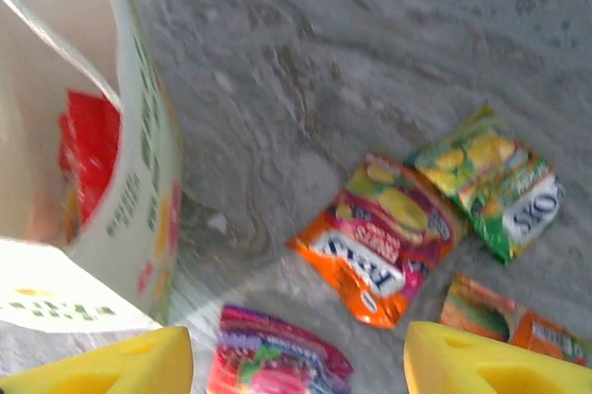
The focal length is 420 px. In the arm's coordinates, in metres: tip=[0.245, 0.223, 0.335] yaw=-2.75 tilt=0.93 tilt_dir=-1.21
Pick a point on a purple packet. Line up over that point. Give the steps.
Purple packet: at (272, 389)
Going straight down, the gripper lands at: (287, 389)
Error right in the picture ≈ -0.012 m
Error up in the picture ≈ 0.000 m
Picture right, in the arm's axes = (cos(yaw), sin(yaw)) = (cos(-2.75), sin(-2.75)) = (-0.924, -0.382)
Picture up, in the arm's axes = (-sin(yaw), cos(yaw)) = (0.382, -0.924)
Move = error right × picture right + error up × picture up = -0.012 × (-0.924, -0.382) + 0.000 × (0.382, -0.924) = (0.011, 0.005) m
New position = tip + move = (0.245, 0.223) + (0.011, 0.005) = (0.256, 0.228) m
Length of the move = √(0.011² + 0.005²) = 0.012 m
Lined up already (within 0.02 m)? 0.012 < 0.02, so yes
